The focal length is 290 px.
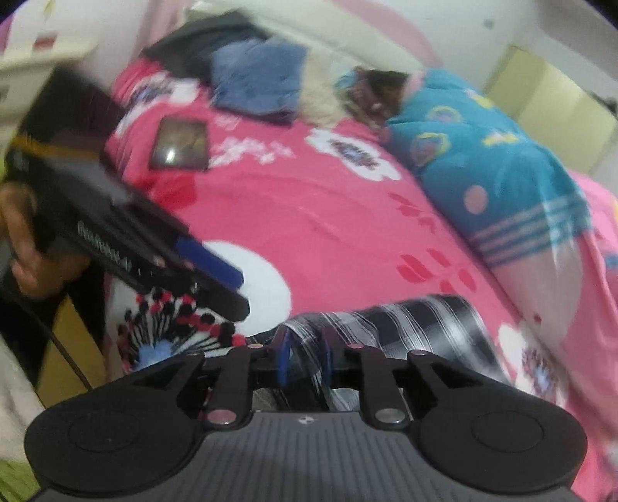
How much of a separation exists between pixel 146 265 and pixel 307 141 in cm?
51.5

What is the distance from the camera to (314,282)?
0.888 ft

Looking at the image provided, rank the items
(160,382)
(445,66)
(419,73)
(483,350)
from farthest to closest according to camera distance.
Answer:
1. (445,66)
2. (419,73)
3. (483,350)
4. (160,382)

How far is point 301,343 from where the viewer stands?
6.76 inches

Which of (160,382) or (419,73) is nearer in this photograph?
(160,382)

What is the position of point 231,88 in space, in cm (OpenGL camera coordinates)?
(-15.2, 35.9, -49.1)

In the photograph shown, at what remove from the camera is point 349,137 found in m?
0.737

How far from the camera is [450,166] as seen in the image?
1.918 ft

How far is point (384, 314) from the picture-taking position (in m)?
0.231

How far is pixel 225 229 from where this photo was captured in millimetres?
272

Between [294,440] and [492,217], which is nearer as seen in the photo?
[294,440]

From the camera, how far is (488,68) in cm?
149.2

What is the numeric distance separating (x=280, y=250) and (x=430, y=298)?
0.528 ft

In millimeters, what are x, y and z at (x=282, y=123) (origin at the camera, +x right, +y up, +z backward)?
(-52, 296, -549)

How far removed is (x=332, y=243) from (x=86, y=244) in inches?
10.26

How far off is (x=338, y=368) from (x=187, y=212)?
0.234 metres

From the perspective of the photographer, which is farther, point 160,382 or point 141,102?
point 141,102

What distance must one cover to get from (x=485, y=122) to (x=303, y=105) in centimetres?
58.5

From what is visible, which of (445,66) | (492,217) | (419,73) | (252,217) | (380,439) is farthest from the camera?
(445,66)

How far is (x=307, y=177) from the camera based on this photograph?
415 mm

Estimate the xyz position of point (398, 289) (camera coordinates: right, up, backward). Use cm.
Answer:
(10.9, -2.9, -32.8)

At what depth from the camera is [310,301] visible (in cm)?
25.1

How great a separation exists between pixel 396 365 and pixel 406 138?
30.49 inches
